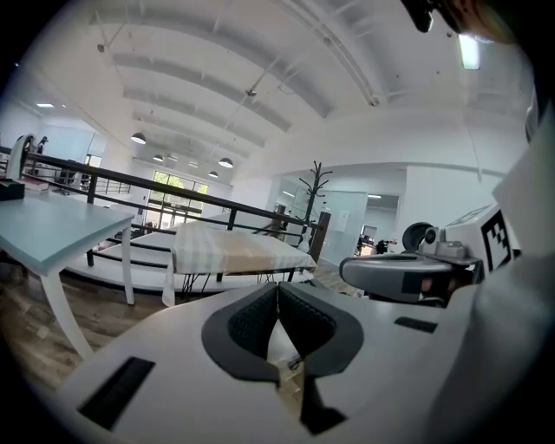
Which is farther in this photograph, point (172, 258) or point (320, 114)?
point (320, 114)

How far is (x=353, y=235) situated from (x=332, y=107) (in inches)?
130.53

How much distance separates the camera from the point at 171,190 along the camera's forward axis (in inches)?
35.87

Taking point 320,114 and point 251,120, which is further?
point 251,120

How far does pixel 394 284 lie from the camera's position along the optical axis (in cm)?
7.9

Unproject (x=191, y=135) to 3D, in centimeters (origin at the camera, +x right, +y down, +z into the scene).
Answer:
(-295.7, -290.7, 353.7)

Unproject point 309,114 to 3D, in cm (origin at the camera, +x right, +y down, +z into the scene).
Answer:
(74.7, -252.5, 258.5)

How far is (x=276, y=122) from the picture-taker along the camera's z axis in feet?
10.28

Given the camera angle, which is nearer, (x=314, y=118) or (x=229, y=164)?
(x=314, y=118)

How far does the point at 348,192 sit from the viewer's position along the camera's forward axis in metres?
3.74

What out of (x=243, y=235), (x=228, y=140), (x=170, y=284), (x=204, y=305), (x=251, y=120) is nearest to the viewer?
(x=204, y=305)

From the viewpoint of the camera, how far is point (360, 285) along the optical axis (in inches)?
4.00

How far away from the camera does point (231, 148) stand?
4.54 meters

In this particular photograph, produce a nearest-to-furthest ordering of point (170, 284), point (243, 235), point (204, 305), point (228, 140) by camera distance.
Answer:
point (204, 305) < point (170, 284) < point (243, 235) < point (228, 140)

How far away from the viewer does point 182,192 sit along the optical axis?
3.184ft

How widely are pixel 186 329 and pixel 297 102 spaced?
3.53 m

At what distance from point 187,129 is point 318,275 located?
584.5 centimetres

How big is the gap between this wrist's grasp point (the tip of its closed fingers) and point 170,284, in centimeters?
66.0

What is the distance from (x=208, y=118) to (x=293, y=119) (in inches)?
98.03

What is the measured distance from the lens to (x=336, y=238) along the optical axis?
3889mm

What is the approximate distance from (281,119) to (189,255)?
3798 millimetres

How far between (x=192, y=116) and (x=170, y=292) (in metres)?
4.61

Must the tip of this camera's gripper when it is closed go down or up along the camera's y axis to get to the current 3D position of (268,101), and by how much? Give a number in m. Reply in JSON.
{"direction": "up", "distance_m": 2.846}

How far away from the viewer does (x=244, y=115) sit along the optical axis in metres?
3.00

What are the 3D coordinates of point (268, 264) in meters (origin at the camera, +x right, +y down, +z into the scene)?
(-0.061, 0.282, 0.821)

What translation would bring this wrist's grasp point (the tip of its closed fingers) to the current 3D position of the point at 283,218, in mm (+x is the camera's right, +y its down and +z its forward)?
(58, -84, 1512)

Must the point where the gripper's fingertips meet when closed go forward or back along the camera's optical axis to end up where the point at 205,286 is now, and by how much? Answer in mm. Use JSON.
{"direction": "forward", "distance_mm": 1071}
